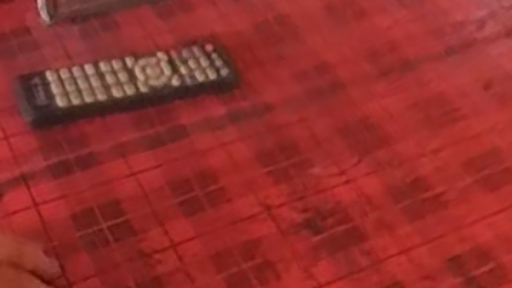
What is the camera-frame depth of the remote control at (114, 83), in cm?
60.9
